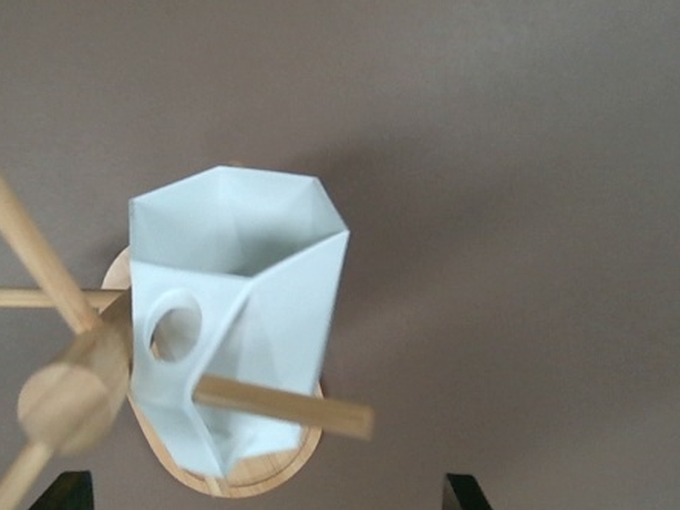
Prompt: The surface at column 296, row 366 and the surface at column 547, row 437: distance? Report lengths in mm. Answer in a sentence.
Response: The actual distance between the surface at column 296, row 366 and the surface at column 547, row 437 is close to 360 mm.

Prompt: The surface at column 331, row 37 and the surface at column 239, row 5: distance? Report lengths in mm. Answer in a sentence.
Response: The actual distance between the surface at column 331, row 37 and the surface at column 239, row 5 is close to 70 mm.

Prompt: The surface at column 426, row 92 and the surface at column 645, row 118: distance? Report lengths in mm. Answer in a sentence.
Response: The actual distance between the surface at column 426, row 92 and the surface at column 645, row 118 is close to 183 mm.

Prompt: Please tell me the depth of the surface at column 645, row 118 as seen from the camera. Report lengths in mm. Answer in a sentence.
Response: The range from the camera to the surface at column 645, row 118 is 493 mm.

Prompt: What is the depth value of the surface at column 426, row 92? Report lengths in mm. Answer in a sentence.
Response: The distance between the lens and the surface at column 426, row 92 is 460 mm.

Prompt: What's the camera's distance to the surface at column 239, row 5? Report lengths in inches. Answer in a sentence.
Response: Relative to the camera, the surface at column 239, row 5 sits at a depth of 16.9 in.

